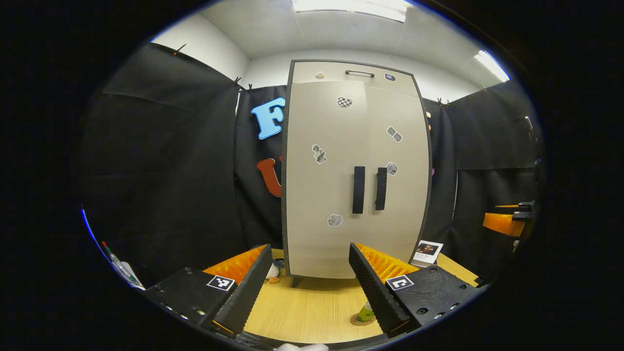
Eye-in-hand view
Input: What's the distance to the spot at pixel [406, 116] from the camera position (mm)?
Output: Approximately 429 mm.
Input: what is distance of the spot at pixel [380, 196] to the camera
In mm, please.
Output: Depth: 438 mm.
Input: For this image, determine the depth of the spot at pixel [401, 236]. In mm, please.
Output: The spot at pixel [401, 236] sits about 458 mm away.
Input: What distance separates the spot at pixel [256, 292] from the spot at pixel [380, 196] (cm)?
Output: roughly 43.2 cm
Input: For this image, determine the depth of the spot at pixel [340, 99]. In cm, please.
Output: The camera is 43.8 cm from the spot at pixel [340, 99].
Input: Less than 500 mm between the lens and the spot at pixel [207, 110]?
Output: No.
